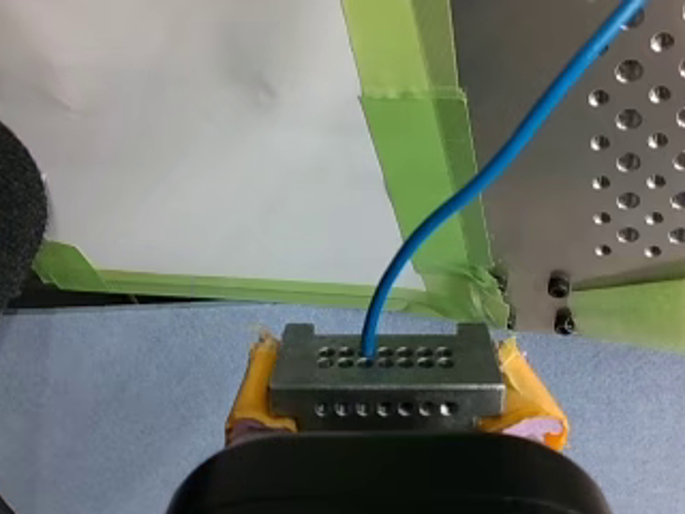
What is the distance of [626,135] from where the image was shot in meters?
0.241

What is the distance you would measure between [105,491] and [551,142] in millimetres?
517

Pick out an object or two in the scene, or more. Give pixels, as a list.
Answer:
- blue cable (484, 183)

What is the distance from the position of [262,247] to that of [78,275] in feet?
0.574

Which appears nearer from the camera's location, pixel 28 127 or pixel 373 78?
pixel 373 78

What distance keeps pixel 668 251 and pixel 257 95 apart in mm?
193

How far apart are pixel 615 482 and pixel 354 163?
32.5cm

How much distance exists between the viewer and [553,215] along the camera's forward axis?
0.927 ft

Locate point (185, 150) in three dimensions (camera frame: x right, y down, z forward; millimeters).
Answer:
(-80, -54, 334)

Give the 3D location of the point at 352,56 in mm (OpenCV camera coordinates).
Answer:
(4, -78, 256)

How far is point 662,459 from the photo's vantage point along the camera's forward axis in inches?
17.01

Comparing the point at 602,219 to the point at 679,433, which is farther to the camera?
the point at 679,433

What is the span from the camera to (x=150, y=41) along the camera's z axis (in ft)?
0.941

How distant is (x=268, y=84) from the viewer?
28.1 centimetres

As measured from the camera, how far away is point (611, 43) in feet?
0.712

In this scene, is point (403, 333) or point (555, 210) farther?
point (403, 333)

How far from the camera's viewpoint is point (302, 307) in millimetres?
416

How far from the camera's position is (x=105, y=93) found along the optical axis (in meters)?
0.323
